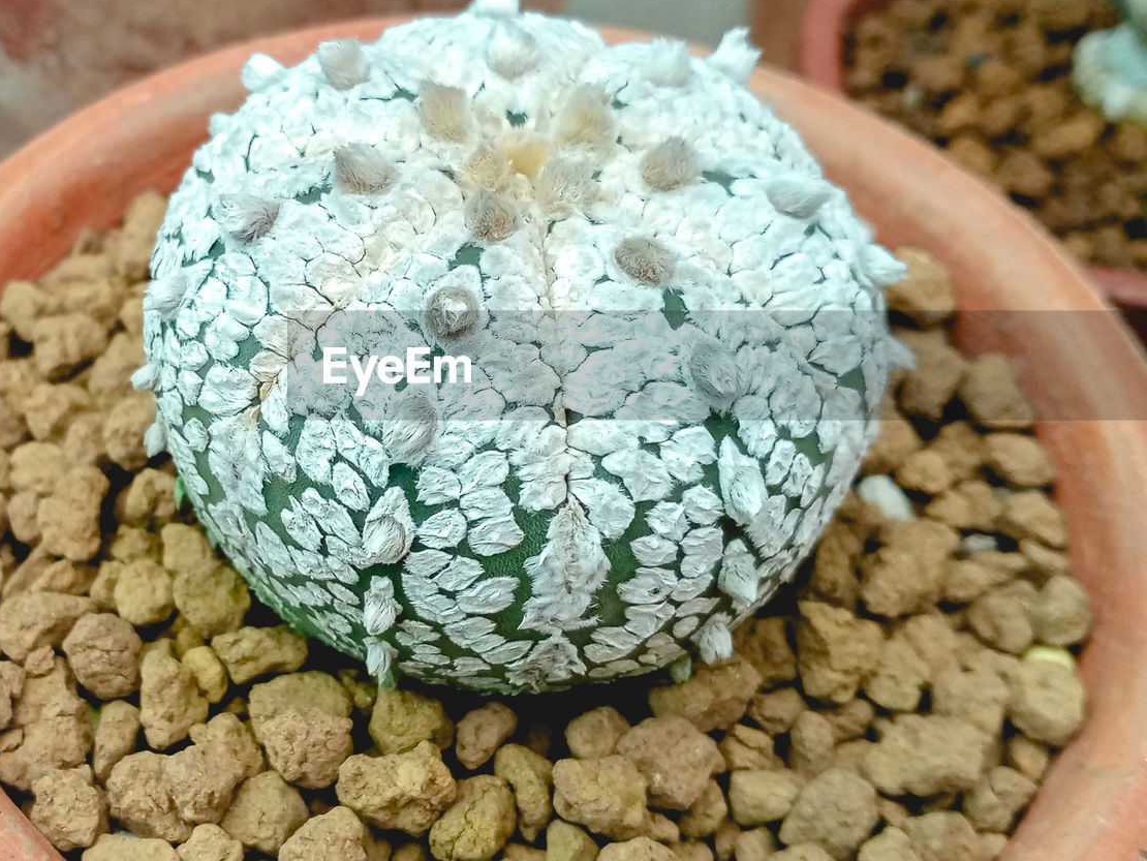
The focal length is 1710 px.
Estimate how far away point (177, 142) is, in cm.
19.8
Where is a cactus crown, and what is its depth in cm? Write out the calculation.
Pixel: (564, 328)
Edges: (151, 297), (876, 397)
Size in pixels = √((876 - 151)² + (397 - 297)²) = 732 px
True size ≈ 6.2 cm
Distance from the camera = focal length × true size / size in pixels = 1710 × 6.2 / 732 = 14.5 cm
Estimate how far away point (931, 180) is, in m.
0.195
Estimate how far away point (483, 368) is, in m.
0.139
